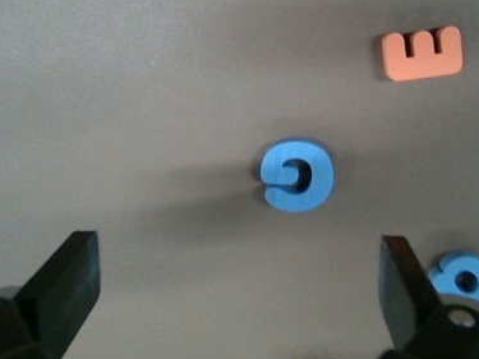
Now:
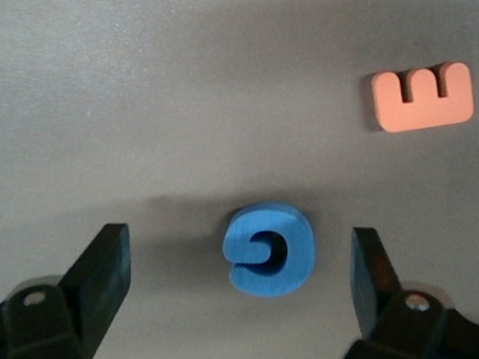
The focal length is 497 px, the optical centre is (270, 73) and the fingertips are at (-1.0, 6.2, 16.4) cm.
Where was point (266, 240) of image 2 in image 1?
[295, 166]
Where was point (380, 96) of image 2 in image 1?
[388, 52]
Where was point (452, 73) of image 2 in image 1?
[447, 34]
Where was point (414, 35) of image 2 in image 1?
[417, 4]
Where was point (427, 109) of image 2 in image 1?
[425, 63]
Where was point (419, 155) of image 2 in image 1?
[418, 100]
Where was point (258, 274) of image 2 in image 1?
[288, 193]
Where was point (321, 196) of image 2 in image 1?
[338, 132]
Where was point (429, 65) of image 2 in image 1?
[428, 28]
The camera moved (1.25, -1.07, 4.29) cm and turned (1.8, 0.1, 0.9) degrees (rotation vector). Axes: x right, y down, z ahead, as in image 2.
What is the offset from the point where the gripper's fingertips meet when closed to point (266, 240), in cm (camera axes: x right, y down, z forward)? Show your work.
Match in image 1: (295, 166)
Lens distortion: small
Corrected for the turn = (295, 166) rotated by (-1.8, -0.1, -0.9) degrees = (296, 182)
Shift in y = 182 − 240 = -58 px
Pixels from centre = 182 − 73 = 109 px
Depth = (focal length × move down − pixels from centre × move ahead) / shift = (497 × (-1.07) − 109 × 4.29) / (-58) = (-531.79 − 467.61) / (-58) = -999.4 / (-58) = 17.2 cm
Right of the camera = (x − centre x) × depth / focal length = (266 − 270) × 17.2 / 497 = -0.1 cm
Down from the camera = (y − centre y) × depth / focal length = (240 − 73) × 17.2 / 497 = 5.8 cm
Offset = (right, down, depth) − fingertips = (-0.1, 5.8, 17.2) − (-1.0, 6.2, 16.4) = (0.9, -0.4, 0.8) cm
Is that point where the fingertips would close? maybe
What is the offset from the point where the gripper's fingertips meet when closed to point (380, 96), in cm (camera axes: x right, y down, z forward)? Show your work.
Match in image 1: (388, 52)
Lens distortion: small
Corrected for the turn = (388, 52) rotated by (-1.8, -0.1, -0.9) degrees = (387, 66)
Shift in y = 66 − 96 = -30 px
Pixels from centre = 66 − 73 = -7 px
Depth = (focal length × move down − pixels from centre × move ahead) / shift = (497 × (-1.07) − (-7) × 4.29) / (-30) = (-531.79 − (-30.03)) / (-30) = -501.76 / (-30) = 16.7 cm
Right of the camera = (x − centre x) × depth / focal length = (380 − 270) × 16.7 / 497 = 3.7 cm
Down from the camera = (y − centre y) × depth / focal length = (96 − 73) × 16.7 / 497 = 0.8 cm
Offset = (right, down, depth) − fingertips = (3.7, 0.8, 16.7) − (-1.0, 6.2, 16.4) = (4.7, -5.4, 0.3) cm
Is that point where the fingertips would close? no
